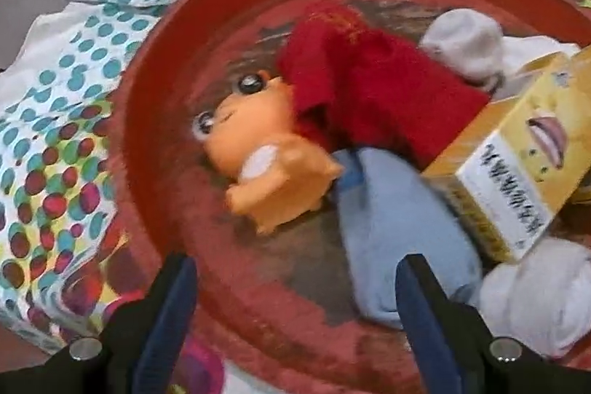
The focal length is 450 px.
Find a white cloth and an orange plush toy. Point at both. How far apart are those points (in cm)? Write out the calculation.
White cloth: pixel (542, 301), depth: about 14.8 cm
Orange plush toy: pixel (284, 176), depth: about 18.5 cm
Gap across the image: about 11.3 cm
Depth gap = 18.5 - 14.8 = 3.7 cm
Total distance = sqrt(gap across the image^2 + depth gap^2) = sqrt(11.3^2 + 3.7^2) = 11.9 cm
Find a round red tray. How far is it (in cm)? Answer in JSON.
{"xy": [275, 307], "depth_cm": 19.5}
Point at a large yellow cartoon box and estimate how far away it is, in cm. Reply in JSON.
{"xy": [526, 153], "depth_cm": 16.8}
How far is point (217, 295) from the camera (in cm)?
19.9
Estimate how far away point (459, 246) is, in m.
0.17
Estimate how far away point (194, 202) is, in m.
0.23
